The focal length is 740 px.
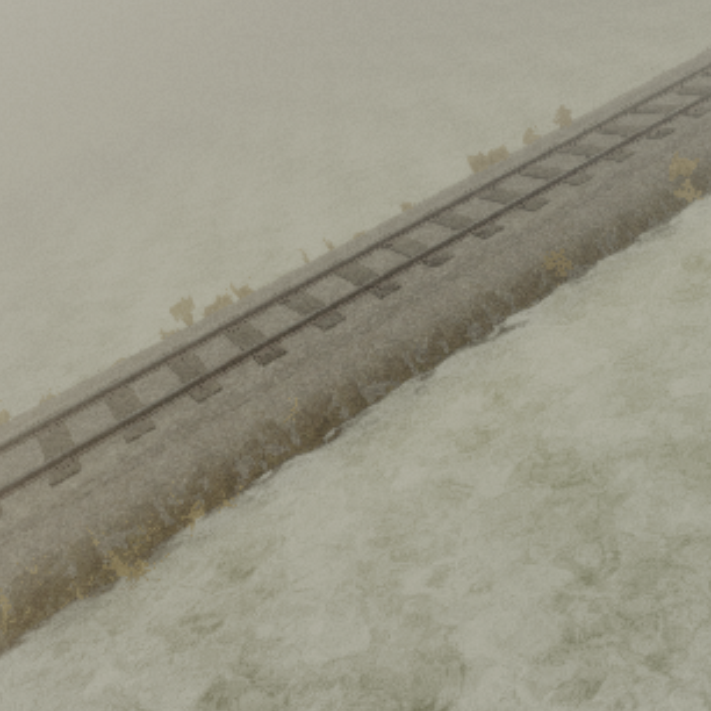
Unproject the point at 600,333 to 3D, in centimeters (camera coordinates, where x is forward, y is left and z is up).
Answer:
(1452, -462, 55)

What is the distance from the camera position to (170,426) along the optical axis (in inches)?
542

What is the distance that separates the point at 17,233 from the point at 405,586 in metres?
27.4

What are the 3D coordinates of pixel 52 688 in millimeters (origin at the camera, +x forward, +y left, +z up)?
(11103, 4214, -4441)

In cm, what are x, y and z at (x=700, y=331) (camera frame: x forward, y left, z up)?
(1373, -612, 56)

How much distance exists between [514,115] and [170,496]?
20.2 m

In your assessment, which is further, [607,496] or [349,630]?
[607,496]

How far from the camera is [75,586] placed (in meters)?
12.0

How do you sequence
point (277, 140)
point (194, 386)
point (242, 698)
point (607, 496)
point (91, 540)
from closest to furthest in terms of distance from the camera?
point (242, 698) < point (607, 496) < point (91, 540) < point (194, 386) < point (277, 140)

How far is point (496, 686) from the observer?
374 inches

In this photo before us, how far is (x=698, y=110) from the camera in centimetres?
1859

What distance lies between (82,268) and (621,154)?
1804cm

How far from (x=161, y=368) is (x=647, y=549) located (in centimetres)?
966

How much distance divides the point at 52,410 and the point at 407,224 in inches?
349

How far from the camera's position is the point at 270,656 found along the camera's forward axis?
10.6m

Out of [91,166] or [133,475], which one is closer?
[133,475]

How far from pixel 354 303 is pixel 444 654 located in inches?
290

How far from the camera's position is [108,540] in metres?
12.3

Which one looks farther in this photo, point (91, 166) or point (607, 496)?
point (91, 166)

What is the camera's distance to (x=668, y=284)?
15179 mm

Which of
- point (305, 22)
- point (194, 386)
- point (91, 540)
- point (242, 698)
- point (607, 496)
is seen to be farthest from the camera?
point (305, 22)
